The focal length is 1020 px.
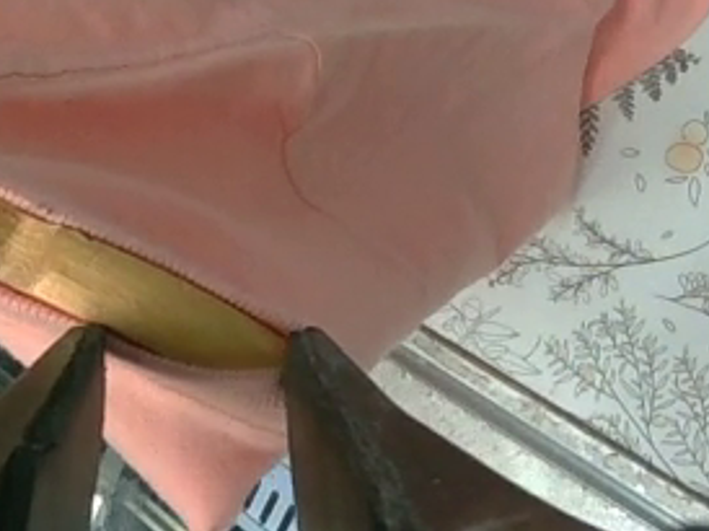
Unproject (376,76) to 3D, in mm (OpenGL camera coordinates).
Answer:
(5, 50, -268)

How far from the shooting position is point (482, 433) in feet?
1.44

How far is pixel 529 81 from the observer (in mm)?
350

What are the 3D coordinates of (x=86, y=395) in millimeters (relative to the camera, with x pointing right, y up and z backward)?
(-32, -15, -118)

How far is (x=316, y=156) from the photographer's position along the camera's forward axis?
0.817ft

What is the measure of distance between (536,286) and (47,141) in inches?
10.93

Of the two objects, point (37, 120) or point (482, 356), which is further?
point (482, 356)

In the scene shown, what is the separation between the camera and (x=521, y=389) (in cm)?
43.2

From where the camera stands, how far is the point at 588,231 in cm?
42.0

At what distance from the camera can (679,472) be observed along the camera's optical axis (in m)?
0.41

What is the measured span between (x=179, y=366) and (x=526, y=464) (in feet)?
1.00

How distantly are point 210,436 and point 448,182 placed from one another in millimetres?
156

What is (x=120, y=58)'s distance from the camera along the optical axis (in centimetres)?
20.9

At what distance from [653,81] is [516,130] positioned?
9.0 cm

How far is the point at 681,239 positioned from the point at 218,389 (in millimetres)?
289

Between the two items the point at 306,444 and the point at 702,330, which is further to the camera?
the point at 702,330

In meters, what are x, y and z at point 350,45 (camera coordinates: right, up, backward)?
(-0.001, 0.056, -0.256)

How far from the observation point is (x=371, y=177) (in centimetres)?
26.8

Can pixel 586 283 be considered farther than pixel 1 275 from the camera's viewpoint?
Yes

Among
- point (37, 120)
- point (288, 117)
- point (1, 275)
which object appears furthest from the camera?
point (288, 117)

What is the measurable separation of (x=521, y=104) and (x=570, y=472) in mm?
157

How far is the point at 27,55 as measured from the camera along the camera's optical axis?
0.634ft

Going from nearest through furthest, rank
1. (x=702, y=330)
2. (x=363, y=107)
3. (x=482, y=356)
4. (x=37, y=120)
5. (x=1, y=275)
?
(x=1, y=275) → (x=37, y=120) → (x=363, y=107) → (x=702, y=330) → (x=482, y=356)
